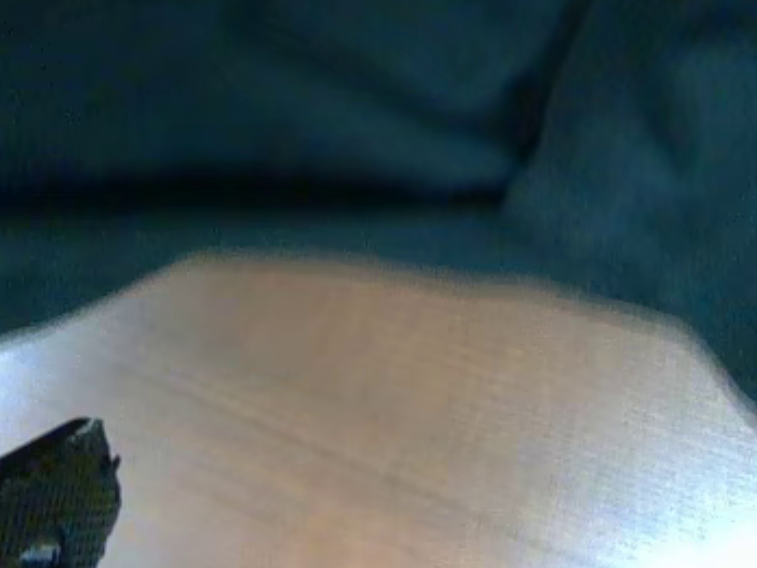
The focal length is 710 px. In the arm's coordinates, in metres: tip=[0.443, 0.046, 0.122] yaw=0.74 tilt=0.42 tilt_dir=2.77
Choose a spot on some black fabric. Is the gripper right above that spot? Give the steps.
Black fabric: pixel (625, 70)
Where the gripper would land: (523, 292)
Offset right in the image ≈ 0.029 m
Offset up in the image ≈ 0.066 m
Image right, in the arm's axes = (cos(yaw), sin(yaw)) = (cos(0.74), sin(0.74)) = (0.738, 0.674)
Image up, in the arm's axes = (-sin(yaw), cos(yaw)) = (-0.674, 0.738)
Move = offset right × image right + offset up × image up = 0.029 × (0.738, 0.674) + 0.066 × (-0.674, 0.738) = (-0.023, 0.068) m
Goal = tip + move = (0.443, 0.046) + (-0.023, 0.068) = (0.420, 0.114) m
Distance to move = √((-0.023)² + 0.068²) = 0.072 m
Lined up (within 0.02 m)? 0.072 ≥ 0.02, so no
